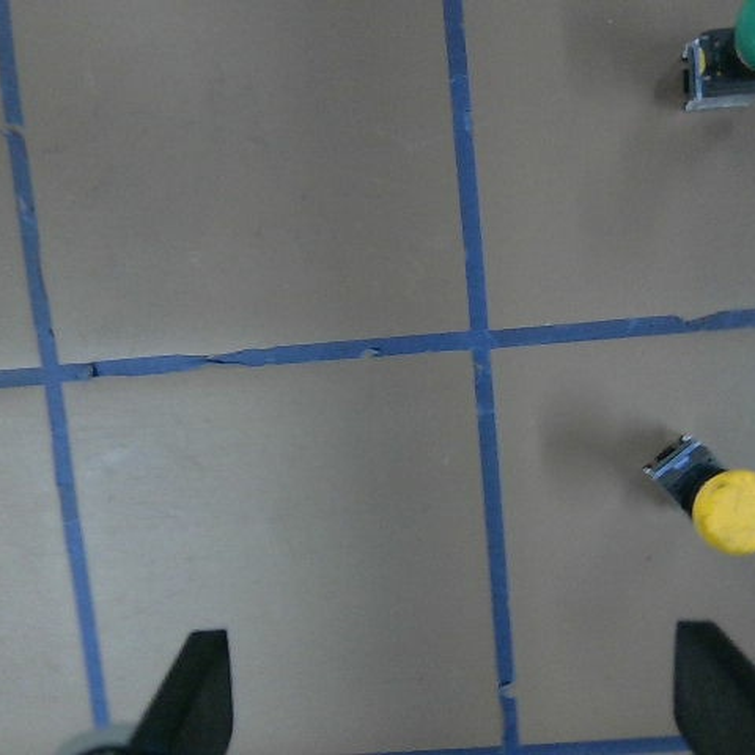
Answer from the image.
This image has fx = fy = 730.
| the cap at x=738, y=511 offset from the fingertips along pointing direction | 160 mm |
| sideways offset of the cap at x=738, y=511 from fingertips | 139 mm to the right |
